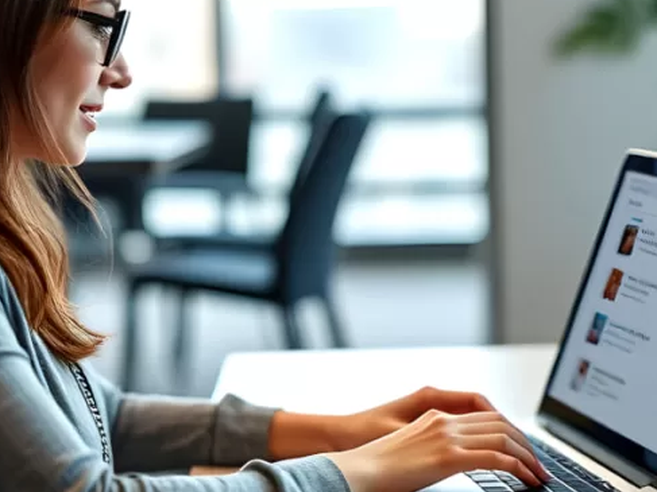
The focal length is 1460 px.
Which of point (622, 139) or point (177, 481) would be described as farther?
point (622, 139)

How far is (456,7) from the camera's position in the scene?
7.50 meters

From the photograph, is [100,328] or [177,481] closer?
[177,481]

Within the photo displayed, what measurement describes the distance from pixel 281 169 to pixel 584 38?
12.9ft

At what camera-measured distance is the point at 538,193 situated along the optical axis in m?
3.93

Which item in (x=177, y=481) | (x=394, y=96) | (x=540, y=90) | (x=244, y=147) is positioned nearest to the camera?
(x=177, y=481)

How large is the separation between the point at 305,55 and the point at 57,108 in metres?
6.30

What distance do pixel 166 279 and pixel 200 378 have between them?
1.01 meters

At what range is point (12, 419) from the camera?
1.03 metres

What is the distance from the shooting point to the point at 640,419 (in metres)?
1.30

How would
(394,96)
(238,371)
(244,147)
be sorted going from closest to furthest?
(238,371) < (244,147) < (394,96)

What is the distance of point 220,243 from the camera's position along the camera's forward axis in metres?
4.40

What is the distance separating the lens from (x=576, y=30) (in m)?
3.78

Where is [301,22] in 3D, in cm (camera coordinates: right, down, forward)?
(-14, -115, 748)

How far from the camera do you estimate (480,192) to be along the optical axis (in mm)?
7579

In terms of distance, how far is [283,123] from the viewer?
7.55 metres

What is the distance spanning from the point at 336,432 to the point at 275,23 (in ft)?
20.3

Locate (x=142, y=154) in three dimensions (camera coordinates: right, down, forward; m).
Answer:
(-0.57, -0.28, 4.46)

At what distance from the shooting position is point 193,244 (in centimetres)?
447

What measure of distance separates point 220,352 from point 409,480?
4.41m

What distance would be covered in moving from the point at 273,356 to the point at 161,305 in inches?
189

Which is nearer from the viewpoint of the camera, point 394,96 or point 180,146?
point 180,146

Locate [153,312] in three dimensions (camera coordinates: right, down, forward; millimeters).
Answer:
(-785, 296, 6539)
